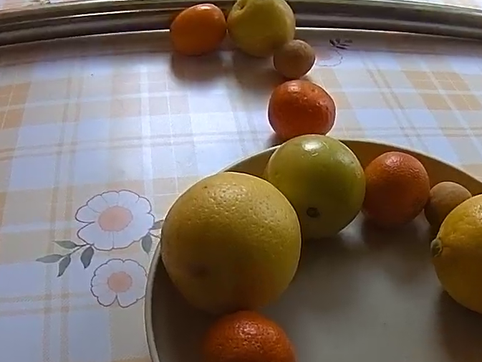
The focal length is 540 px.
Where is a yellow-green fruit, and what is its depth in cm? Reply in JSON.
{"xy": [261, 22], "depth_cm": 33.3}
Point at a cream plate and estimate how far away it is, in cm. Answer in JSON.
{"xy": [383, 313], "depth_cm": 23.7}
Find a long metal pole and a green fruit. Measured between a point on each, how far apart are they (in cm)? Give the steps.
Long metal pole: at (9, 24), depth ~ 32.4 cm
Green fruit: at (317, 185), depth ~ 23.0 cm
Gap across the image ~ 25.4 cm
Depth gap = 32.4 - 23.0 = 9.4 cm
Straight-line distance = sqrt(gap across the image**2 + depth gap**2) = sqrt(25.4**2 + 9.4**2) = 27.1 cm
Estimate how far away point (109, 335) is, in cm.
21.6
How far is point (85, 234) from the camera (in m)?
0.25
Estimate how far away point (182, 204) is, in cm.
19.4
